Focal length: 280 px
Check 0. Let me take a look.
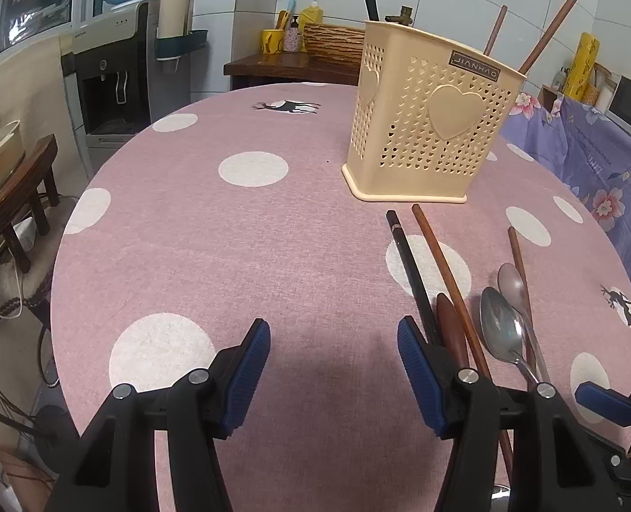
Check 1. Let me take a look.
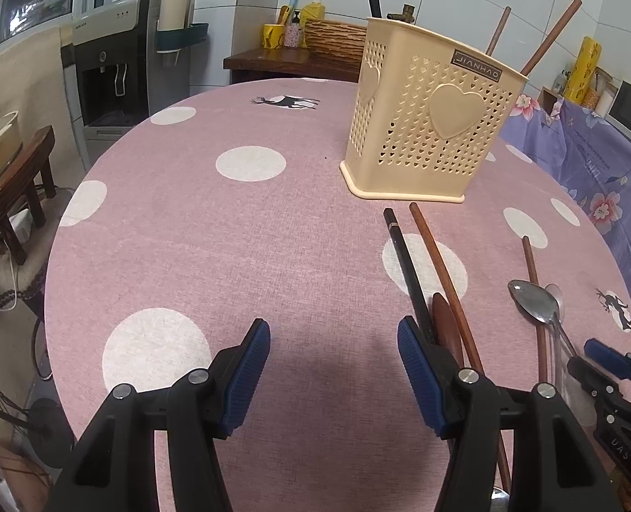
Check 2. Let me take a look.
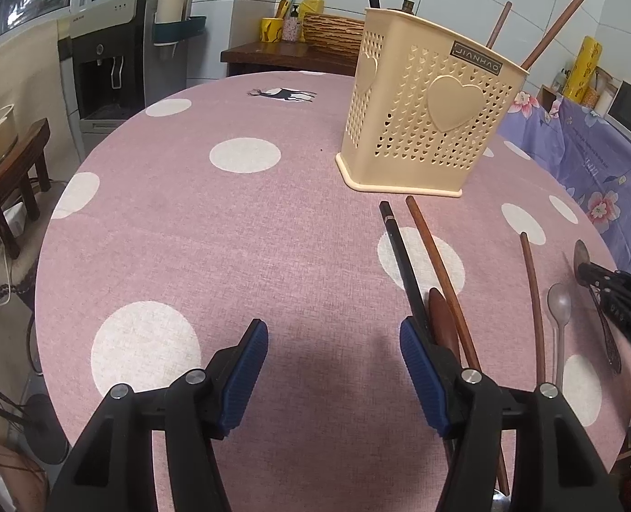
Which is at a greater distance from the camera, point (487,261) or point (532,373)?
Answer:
Point (487,261)
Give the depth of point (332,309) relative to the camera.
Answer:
0.159 m
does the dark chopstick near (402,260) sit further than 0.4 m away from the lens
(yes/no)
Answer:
No
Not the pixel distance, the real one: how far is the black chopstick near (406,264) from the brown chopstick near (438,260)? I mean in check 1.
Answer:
0.029 m
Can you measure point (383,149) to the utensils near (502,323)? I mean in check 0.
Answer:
0.160 m
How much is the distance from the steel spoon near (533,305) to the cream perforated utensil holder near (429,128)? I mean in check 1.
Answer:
0.170 m
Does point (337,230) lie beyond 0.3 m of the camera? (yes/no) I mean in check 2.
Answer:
No
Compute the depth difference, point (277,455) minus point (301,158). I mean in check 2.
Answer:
-0.157 m
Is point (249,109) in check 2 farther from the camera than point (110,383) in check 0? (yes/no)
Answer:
Yes
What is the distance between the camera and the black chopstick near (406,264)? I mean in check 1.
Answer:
0.192 m
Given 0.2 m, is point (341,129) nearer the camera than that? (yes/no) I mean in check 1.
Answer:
No
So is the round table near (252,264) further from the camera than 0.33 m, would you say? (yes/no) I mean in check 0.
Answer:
No
